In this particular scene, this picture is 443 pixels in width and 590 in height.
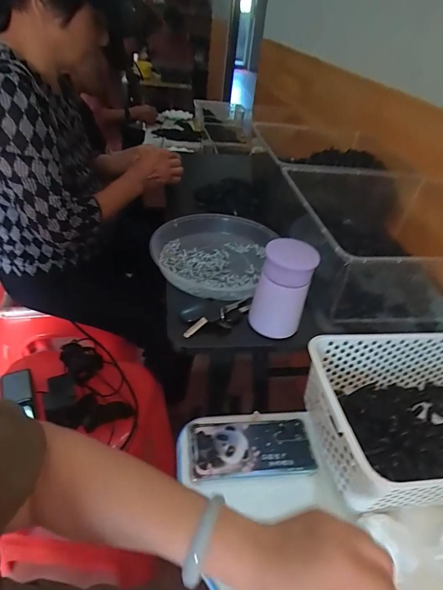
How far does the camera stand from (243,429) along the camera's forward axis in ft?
1.63

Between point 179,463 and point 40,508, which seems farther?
point 179,463

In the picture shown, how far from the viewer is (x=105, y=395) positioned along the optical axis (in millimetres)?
735

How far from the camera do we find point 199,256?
660mm

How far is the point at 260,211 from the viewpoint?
0.92 meters

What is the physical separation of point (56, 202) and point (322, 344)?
21.79 inches

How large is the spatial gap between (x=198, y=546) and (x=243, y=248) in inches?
20.11

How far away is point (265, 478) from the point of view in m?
0.46

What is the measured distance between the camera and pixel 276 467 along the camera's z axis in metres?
0.46

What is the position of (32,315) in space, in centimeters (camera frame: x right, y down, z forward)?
(-47.8, 5.1, 90.7)

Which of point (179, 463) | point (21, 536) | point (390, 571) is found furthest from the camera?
point (21, 536)

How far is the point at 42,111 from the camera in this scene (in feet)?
2.32

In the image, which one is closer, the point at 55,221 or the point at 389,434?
the point at 389,434

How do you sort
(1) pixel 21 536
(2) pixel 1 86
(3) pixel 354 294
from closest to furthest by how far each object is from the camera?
(3) pixel 354 294 < (2) pixel 1 86 < (1) pixel 21 536

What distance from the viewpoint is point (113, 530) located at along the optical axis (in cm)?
31.2

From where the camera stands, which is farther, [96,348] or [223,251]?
[96,348]

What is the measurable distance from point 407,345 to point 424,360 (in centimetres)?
5.6

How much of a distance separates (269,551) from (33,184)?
0.68 m

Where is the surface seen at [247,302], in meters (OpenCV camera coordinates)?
(0.041, 0.013, 0.571)

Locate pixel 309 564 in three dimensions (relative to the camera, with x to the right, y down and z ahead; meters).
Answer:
(0.066, 0.201, 0.268)

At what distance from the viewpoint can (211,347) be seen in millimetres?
499

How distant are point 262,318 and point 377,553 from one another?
294mm

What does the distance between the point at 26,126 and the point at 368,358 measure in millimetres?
746
